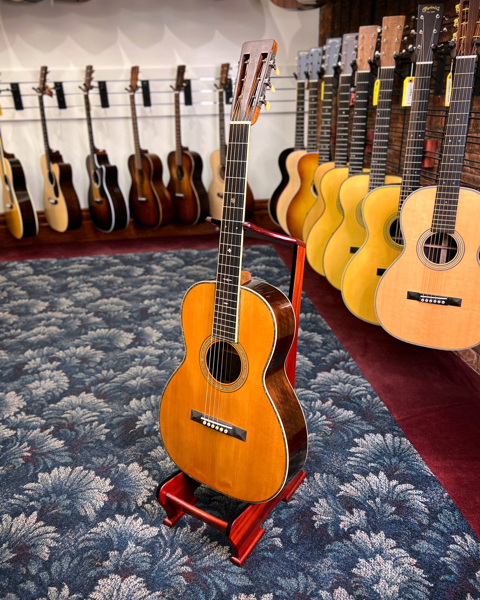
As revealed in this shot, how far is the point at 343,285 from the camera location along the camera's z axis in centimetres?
252

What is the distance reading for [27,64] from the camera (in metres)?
4.08

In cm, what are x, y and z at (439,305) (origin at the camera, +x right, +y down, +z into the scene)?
(86, 2, 205)

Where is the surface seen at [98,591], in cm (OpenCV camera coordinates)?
(-39, 81, 132)

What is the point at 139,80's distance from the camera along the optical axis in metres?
4.12

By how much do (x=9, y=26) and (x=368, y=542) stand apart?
180 inches

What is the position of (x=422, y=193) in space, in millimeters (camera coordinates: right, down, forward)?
(772, -449, 2014)

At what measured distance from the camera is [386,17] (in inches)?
94.3

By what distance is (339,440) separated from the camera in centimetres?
191

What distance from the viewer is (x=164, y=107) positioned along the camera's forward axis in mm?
4363

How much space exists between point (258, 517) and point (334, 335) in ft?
4.72

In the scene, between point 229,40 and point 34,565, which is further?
point 229,40

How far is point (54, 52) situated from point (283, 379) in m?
3.97

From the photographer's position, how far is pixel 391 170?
3.15 metres

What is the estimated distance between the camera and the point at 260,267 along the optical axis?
3723 millimetres

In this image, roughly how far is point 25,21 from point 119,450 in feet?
12.6

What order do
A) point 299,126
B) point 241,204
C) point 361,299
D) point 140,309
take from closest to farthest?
point 241,204 < point 361,299 < point 140,309 < point 299,126

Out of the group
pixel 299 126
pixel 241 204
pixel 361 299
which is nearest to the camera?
pixel 241 204

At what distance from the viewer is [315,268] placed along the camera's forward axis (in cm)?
317

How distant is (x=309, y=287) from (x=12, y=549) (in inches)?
95.6

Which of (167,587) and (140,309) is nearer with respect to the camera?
(167,587)

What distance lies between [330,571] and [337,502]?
272 millimetres

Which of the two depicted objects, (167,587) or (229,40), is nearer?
(167,587)
